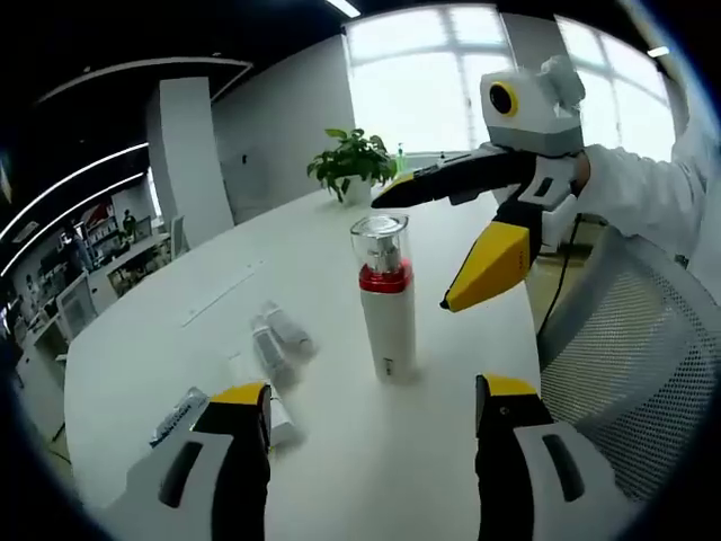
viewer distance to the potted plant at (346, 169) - 0.936 meters
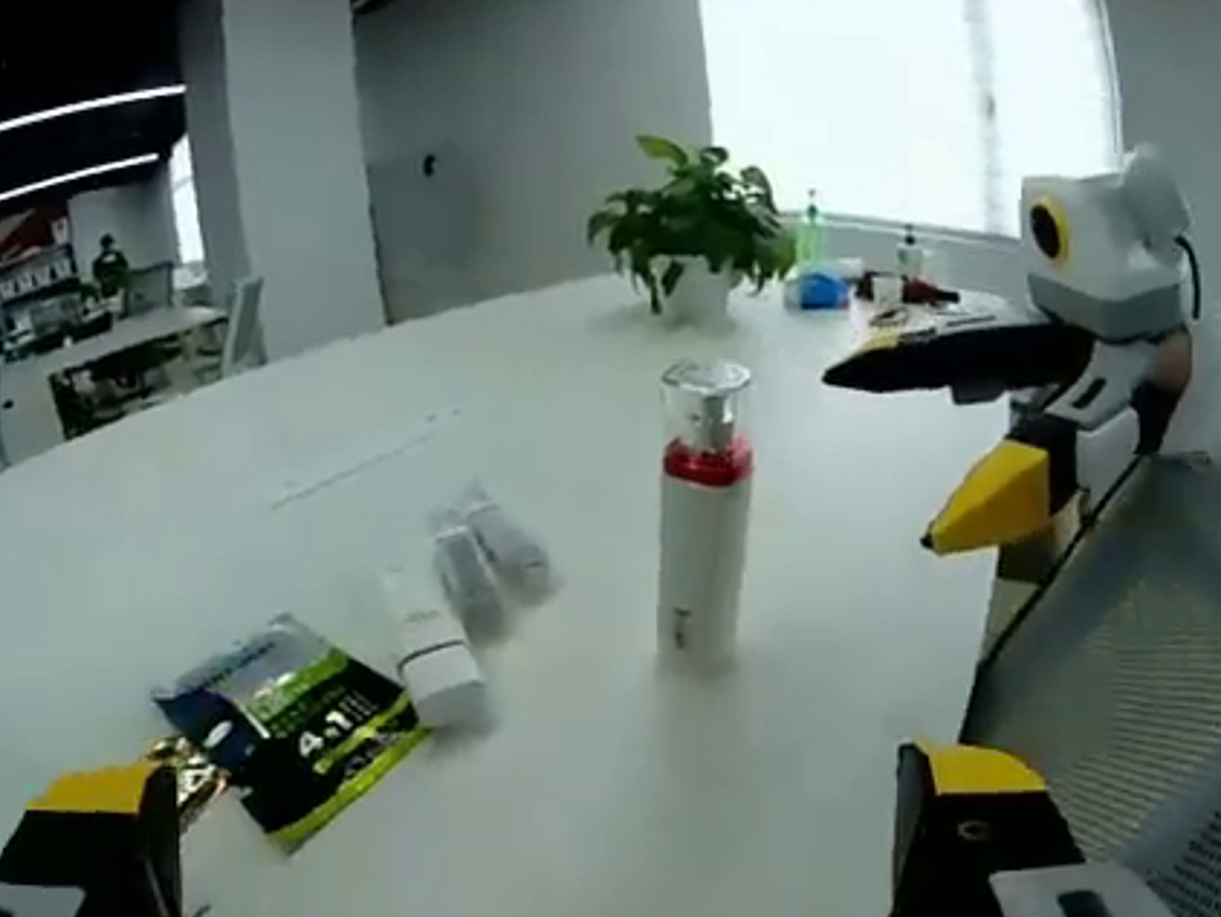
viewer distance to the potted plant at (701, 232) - 0.992 meters
